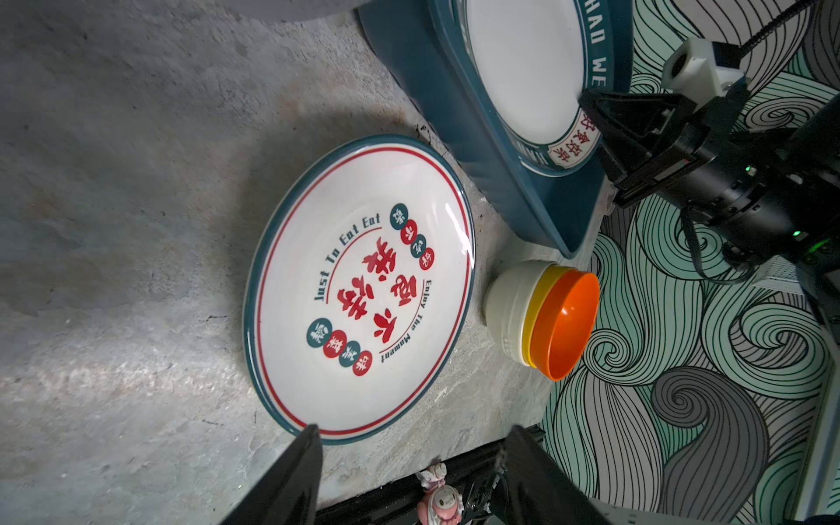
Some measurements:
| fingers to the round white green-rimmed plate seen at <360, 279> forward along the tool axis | 121 mm |
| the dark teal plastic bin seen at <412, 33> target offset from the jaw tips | right: 2 mm / up: 119 mm / forward: 111 mm |
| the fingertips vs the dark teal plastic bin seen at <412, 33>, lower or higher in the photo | lower |
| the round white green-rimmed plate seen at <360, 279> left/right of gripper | left |
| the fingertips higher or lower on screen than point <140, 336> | lower |
